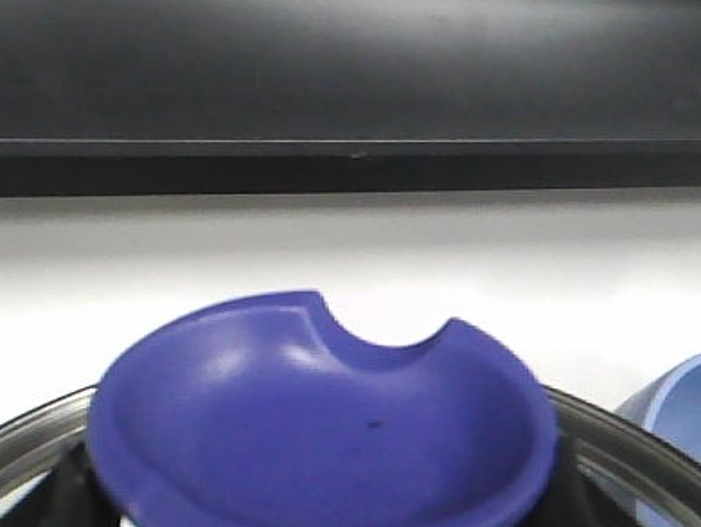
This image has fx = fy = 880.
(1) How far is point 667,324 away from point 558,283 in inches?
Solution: 2.9
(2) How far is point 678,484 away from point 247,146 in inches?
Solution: 8.0
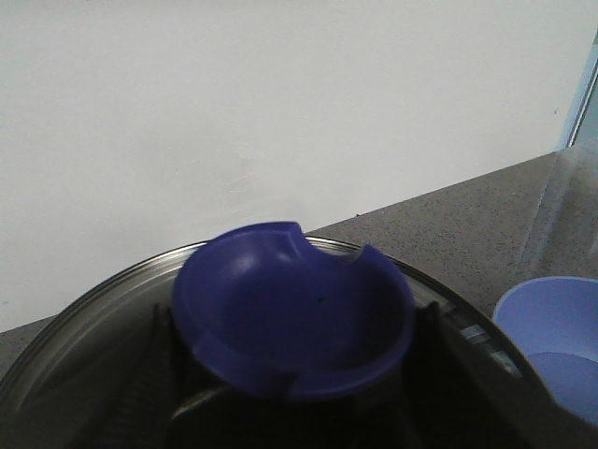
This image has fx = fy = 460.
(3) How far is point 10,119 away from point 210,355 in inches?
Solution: 10.5
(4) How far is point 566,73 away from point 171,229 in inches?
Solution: 20.9
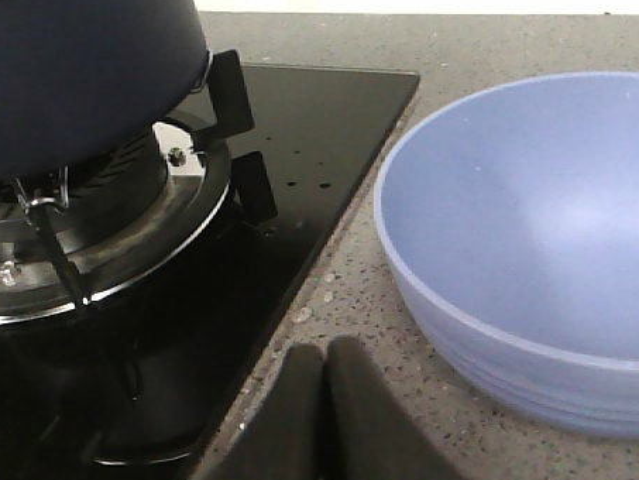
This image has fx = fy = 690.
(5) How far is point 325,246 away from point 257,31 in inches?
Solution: 10.8
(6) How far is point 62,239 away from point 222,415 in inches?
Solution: 4.9
